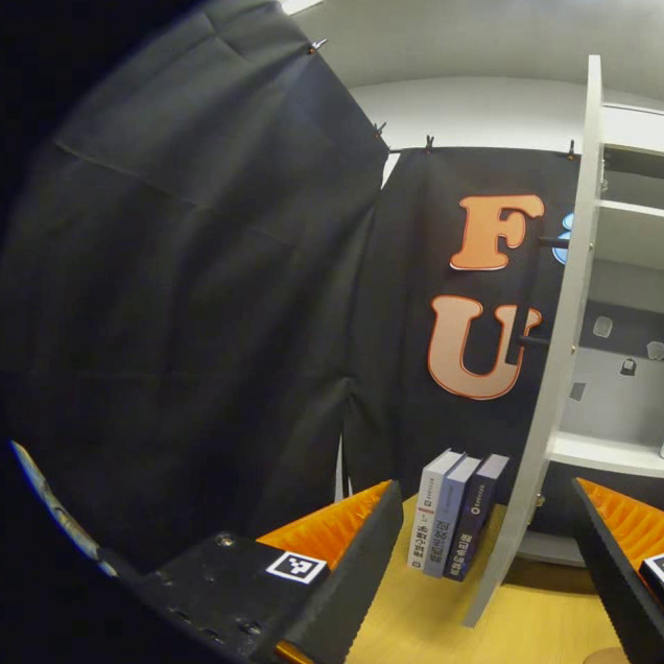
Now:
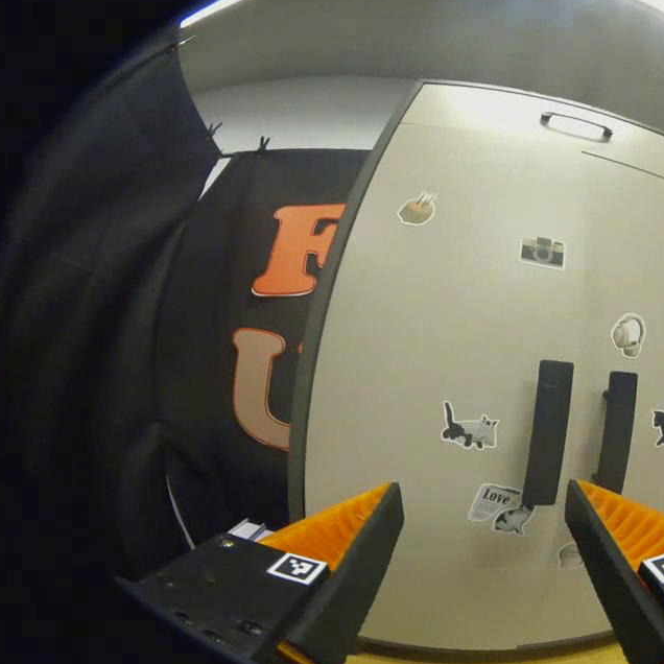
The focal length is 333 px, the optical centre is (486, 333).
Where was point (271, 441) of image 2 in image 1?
[463, 391]
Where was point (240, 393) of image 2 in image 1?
[436, 350]
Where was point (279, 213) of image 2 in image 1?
[464, 202]
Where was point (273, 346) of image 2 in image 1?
[471, 310]
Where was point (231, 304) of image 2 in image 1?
[428, 275]
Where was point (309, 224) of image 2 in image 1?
[495, 212]
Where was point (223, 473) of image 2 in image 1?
[400, 421]
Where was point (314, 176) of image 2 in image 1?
[484, 171]
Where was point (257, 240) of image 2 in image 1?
[446, 224]
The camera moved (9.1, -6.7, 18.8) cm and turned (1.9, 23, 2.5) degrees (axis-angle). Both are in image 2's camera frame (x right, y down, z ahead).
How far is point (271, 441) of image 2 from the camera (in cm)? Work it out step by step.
Same point in image 1: (463, 391)
Lens distortion: too large to triangulate
Estimated depth ≈ 66.7 cm
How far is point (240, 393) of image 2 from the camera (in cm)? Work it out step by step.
Same point in image 1: (436, 350)
Lens distortion: too large to triangulate
Estimated depth ≈ 66.3 cm
